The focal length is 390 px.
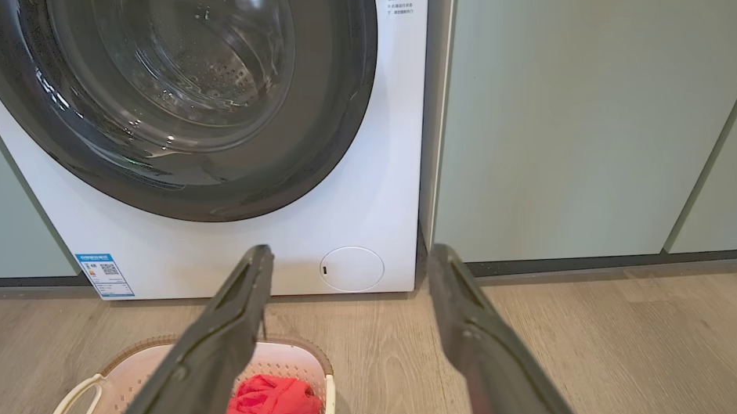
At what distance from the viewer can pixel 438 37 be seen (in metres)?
0.483

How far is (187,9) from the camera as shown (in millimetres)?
442

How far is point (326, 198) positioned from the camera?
0.592 m

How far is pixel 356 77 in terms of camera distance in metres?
0.445

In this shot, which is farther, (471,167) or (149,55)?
(471,167)

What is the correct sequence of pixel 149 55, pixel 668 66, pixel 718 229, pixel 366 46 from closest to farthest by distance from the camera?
1. pixel 366 46
2. pixel 149 55
3. pixel 668 66
4. pixel 718 229

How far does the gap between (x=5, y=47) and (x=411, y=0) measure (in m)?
0.487

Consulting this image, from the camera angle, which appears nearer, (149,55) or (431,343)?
(149,55)

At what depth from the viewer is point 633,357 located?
2.116 feet

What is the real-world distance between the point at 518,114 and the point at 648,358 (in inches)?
17.84

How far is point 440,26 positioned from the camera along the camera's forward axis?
0.475 meters

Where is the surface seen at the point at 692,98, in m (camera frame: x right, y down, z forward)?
(0.464, -0.156, 0.560)

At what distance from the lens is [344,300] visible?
2.444ft

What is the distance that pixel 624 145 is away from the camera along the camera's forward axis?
1.945 ft

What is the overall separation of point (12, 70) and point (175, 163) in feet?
0.725

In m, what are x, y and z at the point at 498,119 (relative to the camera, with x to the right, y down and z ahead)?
(0.182, -0.124, 0.551)

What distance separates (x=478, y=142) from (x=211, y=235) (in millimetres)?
447

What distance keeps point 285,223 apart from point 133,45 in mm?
325

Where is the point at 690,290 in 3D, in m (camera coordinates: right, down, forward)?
(0.609, 0.159, 0.756)

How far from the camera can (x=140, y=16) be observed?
1.458ft

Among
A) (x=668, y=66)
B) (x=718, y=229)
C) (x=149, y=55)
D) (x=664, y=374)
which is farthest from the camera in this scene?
(x=718, y=229)

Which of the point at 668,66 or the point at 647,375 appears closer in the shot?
the point at 668,66

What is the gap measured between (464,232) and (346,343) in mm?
278
